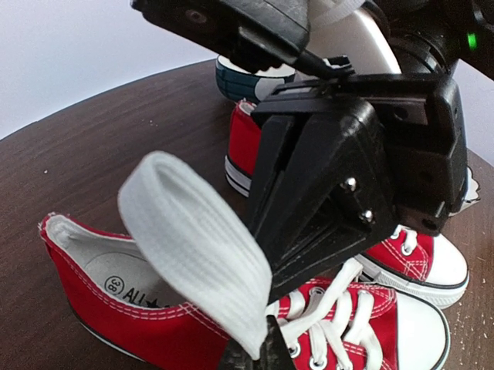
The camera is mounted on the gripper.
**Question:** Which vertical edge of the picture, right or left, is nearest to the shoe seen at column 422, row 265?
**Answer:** right

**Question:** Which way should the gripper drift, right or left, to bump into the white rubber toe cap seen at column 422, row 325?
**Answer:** right

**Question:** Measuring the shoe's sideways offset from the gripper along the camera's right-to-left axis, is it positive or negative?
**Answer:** negative

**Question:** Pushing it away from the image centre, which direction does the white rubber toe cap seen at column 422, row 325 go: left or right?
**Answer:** right

